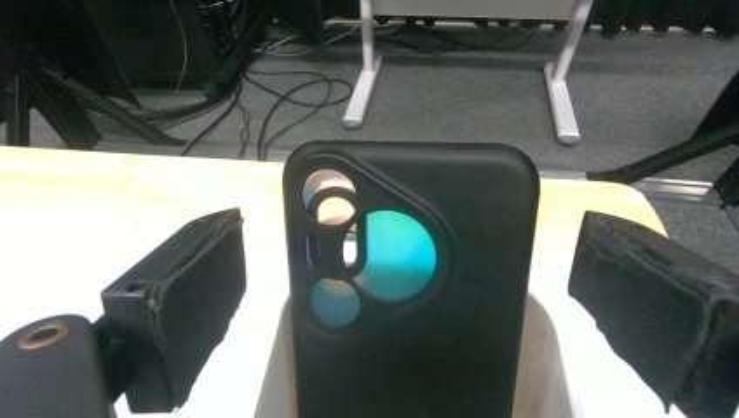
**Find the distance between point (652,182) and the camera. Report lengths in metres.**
1.173

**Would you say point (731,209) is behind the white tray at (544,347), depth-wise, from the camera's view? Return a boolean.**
True

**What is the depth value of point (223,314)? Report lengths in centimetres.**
8.2

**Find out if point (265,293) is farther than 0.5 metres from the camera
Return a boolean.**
False

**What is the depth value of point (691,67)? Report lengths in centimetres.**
156.2

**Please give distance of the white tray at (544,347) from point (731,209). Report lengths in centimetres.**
140.0

